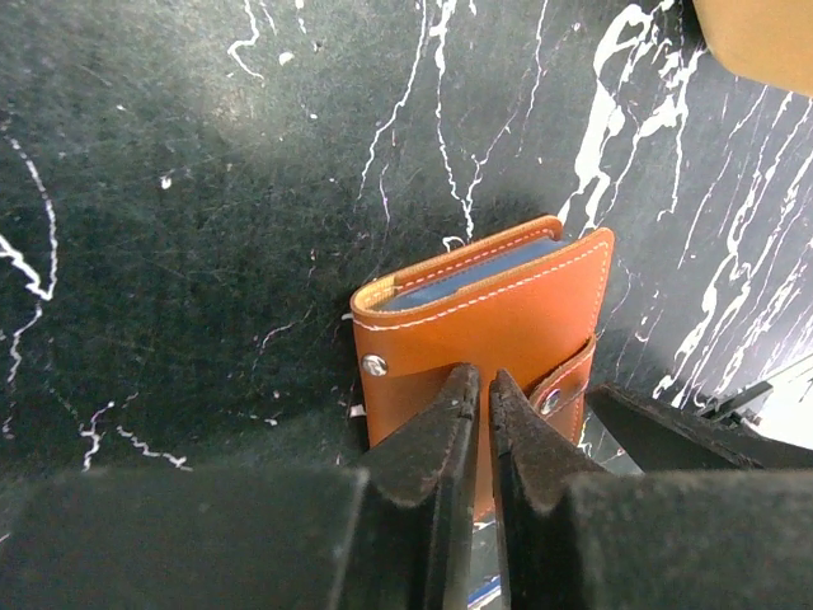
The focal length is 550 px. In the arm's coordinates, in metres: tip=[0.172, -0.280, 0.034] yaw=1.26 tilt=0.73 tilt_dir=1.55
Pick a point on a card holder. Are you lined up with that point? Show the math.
Card holder: at (493, 308)
Where the gripper would land if lowered vertically: (437, 338)
Offset right in the image: about 0.005 m
Offset up in the image: about 0.021 m
Image right, in the arm's axes = (cos(yaw), sin(yaw)) = (cos(1.26), sin(1.26)) = (0.306, 0.952)
Image up, in the arm's axes = (-sin(yaw), cos(yaw)) = (-0.952, 0.306)
Move = offset right * image right + offset up * image up = 0.005 * (0.306, 0.952) + 0.021 * (-0.952, 0.306) = (-0.018, 0.011) m
Goal = tip + move = (0.172, -0.280) + (-0.018, 0.011) = (0.154, -0.269) m
Distance to move = sqrt((-0.018)^2 + 0.011^2) = 0.021 m
Lined up (within 0.02 m)? 0.021 >= 0.02, so no
